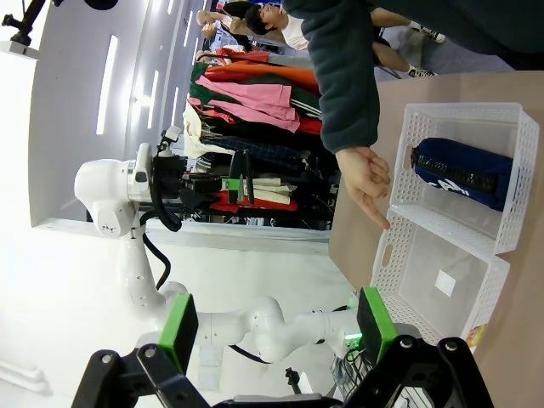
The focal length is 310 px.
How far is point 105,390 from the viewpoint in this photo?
79mm

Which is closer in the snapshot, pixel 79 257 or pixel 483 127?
pixel 483 127

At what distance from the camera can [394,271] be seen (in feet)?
2.099

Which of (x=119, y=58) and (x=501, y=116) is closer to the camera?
(x=501, y=116)

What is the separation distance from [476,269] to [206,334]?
76.0cm

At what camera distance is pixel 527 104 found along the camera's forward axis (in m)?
0.330

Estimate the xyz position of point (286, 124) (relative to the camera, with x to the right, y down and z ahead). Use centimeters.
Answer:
(7.8, -51.8, 182.4)

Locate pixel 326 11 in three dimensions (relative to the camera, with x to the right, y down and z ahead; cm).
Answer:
(8.6, -31.8, 41.7)

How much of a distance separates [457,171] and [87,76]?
3169 millimetres

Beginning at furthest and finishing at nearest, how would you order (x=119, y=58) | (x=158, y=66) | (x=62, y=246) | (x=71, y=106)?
(x=158, y=66)
(x=119, y=58)
(x=71, y=106)
(x=62, y=246)

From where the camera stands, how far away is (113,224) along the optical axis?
58.0 centimetres

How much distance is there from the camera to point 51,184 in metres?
2.076

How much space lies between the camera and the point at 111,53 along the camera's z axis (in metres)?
2.837

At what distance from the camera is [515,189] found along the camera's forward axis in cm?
30.7

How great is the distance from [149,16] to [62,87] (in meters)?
2.483

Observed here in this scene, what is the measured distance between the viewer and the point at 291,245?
2160mm

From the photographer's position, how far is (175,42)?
5183mm

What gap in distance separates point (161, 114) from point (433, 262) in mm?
5609

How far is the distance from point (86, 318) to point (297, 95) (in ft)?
7.008

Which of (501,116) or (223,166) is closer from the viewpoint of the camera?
(501,116)

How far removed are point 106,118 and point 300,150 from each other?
243.9 centimetres

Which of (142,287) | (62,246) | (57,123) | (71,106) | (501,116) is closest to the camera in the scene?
(501,116)

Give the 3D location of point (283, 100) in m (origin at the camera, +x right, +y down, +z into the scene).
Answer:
(0.062, -0.649, 1.759)
